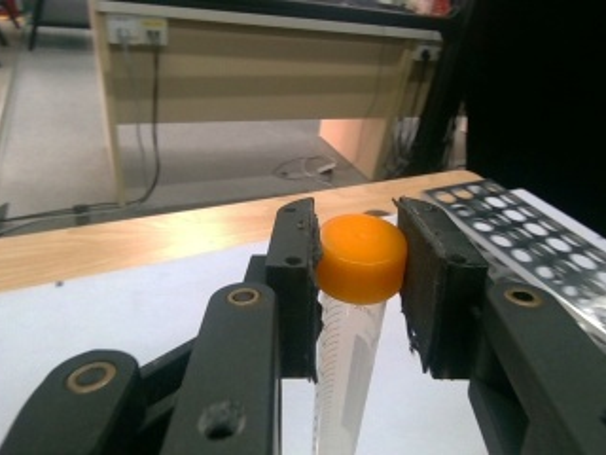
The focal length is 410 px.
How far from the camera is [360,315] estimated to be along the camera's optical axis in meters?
0.10

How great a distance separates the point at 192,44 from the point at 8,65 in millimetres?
2177

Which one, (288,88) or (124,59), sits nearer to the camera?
(124,59)

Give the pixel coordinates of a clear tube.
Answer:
(345, 349)

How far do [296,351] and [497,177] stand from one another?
1477mm

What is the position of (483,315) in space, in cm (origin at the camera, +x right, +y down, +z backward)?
(3.3, 1.6, -7.3)

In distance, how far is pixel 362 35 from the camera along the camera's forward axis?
60.08 inches

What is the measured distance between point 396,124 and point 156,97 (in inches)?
39.08

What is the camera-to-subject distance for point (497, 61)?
51.14 inches

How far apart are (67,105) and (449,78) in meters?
2.08

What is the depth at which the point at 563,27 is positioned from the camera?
106.9 cm

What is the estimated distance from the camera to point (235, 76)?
57.33 inches

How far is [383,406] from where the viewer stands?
10.99 inches

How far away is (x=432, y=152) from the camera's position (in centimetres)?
153.6

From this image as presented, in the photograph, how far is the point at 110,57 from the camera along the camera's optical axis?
50.56 inches

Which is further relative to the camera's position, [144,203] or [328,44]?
[144,203]

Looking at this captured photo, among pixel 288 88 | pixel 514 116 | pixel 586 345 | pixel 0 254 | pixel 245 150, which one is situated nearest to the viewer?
pixel 586 345

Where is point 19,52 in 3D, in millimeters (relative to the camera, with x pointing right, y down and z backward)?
(-2060, -1277, -3027)
